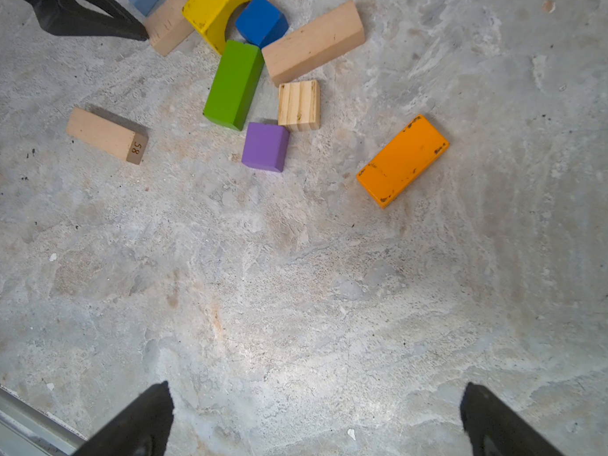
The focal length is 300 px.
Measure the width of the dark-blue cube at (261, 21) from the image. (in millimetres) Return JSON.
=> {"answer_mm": 34}
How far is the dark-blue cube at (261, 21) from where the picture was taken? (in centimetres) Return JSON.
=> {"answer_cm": 22.9}
